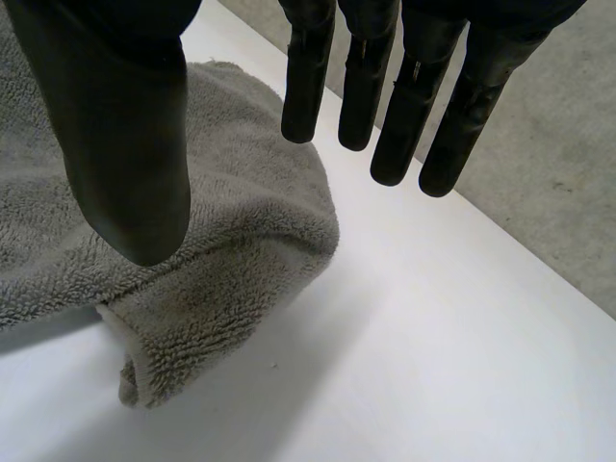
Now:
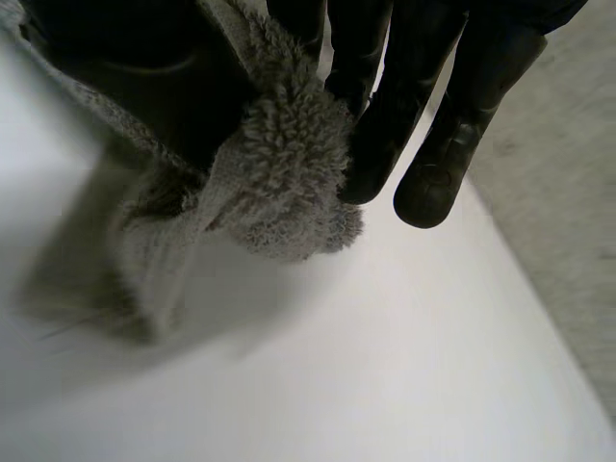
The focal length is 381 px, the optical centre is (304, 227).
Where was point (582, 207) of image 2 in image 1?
[521, 152]
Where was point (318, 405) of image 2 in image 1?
[344, 384]
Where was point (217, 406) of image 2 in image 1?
[272, 405]
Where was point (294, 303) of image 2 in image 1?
[302, 319]
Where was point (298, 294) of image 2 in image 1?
[303, 311]
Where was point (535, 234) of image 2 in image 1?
[493, 188]
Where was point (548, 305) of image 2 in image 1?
[528, 244]
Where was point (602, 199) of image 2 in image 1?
[533, 141]
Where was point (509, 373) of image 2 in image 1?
[502, 313]
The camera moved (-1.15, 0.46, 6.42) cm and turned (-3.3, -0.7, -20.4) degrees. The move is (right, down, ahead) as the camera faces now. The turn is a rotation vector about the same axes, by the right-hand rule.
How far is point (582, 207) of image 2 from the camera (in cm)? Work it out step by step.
Match in image 1: (521, 152)
Lens distortion: small
Without the rotation = (521, 152) rotated by (3.3, 0.7, 20.4) degrees = (545, 212)
Disparity in x = 545 - 582 = -37 px
Pixels from centre = 545 - 304 = 241 px
Depth = (focal length * move right - pixels from centre * move ahead) / disparity = (381 * (-1.15) - 241 * 6.42) / (-37) = (-438.15 - 1547.22) / (-37) = -1985.37 / (-37) = 53.7 cm
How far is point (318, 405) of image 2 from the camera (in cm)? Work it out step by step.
Match in image 1: (344, 384)
Lens distortion: small
Without the rotation = (344, 384) rotated by (3.3, 0.7, 20.4) degrees = (295, 364)
Disparity in y = 364 - 405 = -41 px
Pixels from centre = 364 - 227 = 137 px
Depth = (focal length * move down - pixels from centre * move ahead) / disparity = (381 * 0.46 - 137 * 6.42) / (-41) = (175.26 - 879.54) / (-41) = -704.28 / (-41) = 17.2 cm
